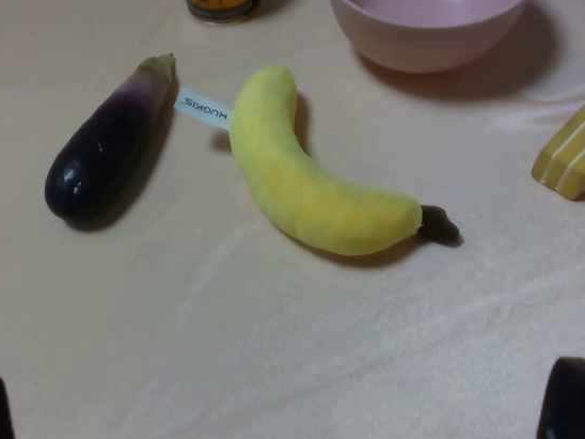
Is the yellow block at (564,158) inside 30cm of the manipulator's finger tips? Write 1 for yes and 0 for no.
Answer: 0
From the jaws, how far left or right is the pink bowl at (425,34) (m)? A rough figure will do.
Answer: Right: 0.11m
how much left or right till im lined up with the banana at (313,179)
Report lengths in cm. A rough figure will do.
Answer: Right: 4cm
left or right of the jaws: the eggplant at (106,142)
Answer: Left
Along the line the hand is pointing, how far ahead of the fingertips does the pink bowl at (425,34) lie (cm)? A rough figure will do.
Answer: 35cm
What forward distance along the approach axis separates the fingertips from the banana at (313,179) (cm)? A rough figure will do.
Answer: 28cm
